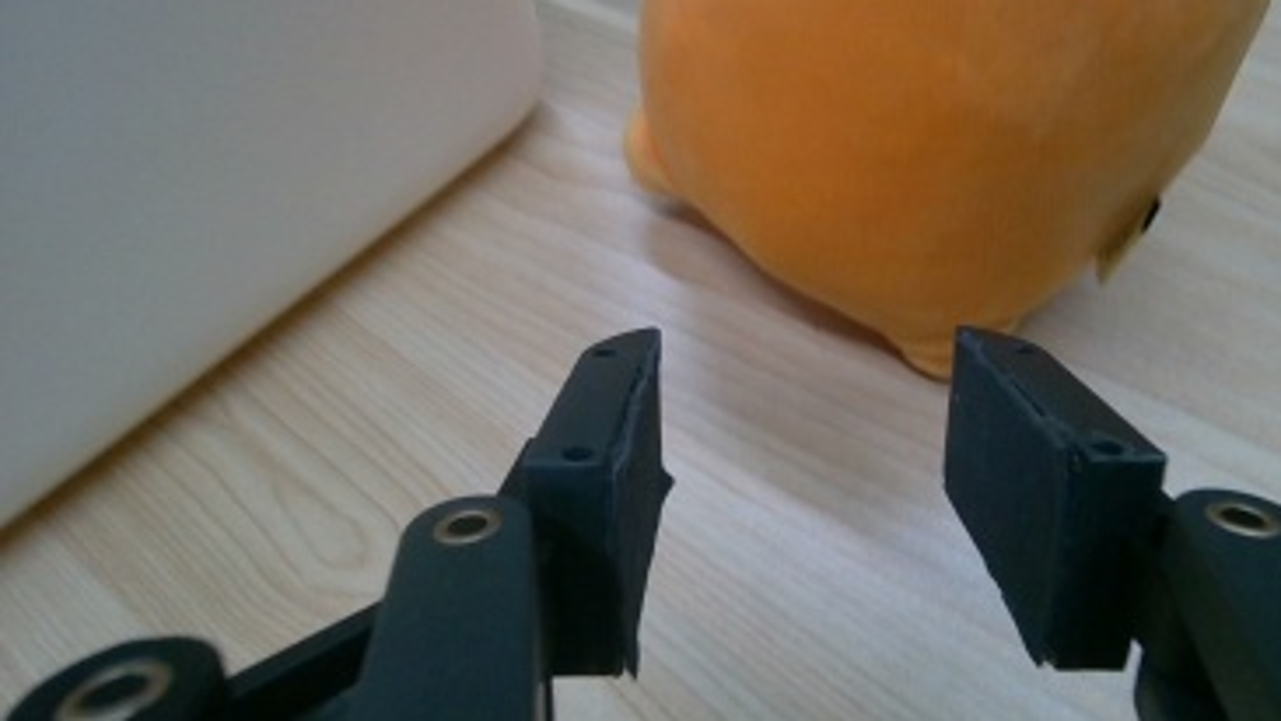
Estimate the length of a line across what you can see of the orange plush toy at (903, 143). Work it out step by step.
Actual span ≈ 12.9 cm
Opposite edges: (628, 143), (1198, 143)
Span in the image = 1198 − 628 = 570 px
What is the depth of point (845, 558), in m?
0.161
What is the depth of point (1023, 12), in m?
0.114
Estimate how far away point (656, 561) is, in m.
0.161
